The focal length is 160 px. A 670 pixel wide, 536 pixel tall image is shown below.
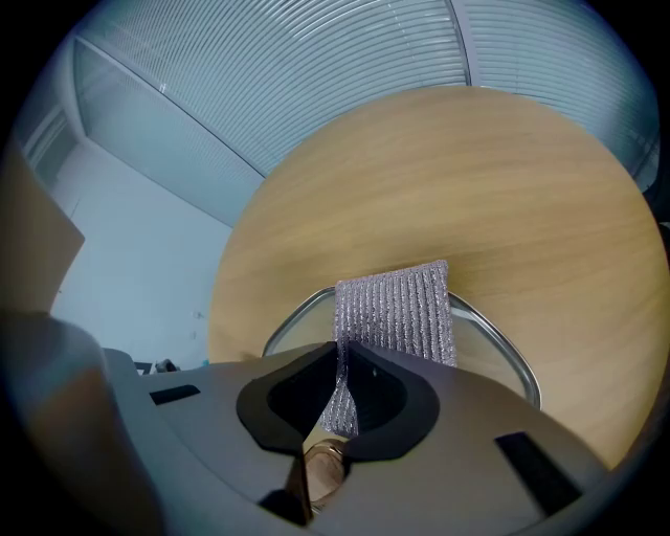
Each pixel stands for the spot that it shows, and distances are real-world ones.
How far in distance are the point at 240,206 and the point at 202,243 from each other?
66.3 centimetres

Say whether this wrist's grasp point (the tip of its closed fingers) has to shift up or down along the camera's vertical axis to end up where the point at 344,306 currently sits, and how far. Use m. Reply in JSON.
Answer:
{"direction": "up", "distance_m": 0.022}

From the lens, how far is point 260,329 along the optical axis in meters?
0.223

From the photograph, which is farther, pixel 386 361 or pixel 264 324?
pixel 264 324

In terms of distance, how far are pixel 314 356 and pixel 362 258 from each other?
0.388ft

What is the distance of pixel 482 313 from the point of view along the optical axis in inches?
3.90

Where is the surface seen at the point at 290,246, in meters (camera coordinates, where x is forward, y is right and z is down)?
(0.253, -0.083, -0.032)

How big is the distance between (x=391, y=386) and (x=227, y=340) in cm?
33.8

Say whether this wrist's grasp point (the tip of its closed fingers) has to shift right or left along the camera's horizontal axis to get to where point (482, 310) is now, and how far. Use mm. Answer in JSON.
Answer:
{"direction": "right", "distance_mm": 121}

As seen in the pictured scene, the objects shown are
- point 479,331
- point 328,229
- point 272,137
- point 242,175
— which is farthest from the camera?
point 242,175

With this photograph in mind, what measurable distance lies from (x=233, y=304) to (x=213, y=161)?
0.963 metres

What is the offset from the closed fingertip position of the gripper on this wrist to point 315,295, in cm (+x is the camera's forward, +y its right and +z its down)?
(8.3, -2.4, -1.6)

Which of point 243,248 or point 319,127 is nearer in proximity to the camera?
point 243,248

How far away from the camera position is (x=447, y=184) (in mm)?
153

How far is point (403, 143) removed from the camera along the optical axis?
21.4 centimetres

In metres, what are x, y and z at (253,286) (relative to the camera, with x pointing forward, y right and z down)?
(0.272, -0.163, 0.038)

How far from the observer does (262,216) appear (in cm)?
36.3

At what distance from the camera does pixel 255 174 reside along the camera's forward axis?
2.580 ft

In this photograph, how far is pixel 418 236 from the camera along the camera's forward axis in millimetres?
152

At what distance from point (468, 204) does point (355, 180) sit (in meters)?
0.166

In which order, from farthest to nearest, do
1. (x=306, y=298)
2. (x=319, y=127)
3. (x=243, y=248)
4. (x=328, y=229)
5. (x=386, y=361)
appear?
(x=319, y=127)
(x=243, y=248)
(x=328, y=229)
(x=306, y=298)
(x=386, y=361)

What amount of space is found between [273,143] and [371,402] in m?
0.891

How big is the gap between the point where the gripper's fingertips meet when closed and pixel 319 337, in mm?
68

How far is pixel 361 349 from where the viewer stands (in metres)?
0.092

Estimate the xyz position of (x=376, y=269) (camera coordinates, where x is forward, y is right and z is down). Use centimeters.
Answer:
(16.3, 3.7, 0.4)

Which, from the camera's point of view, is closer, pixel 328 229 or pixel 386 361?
pixel 386 361

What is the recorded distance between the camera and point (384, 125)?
264mm
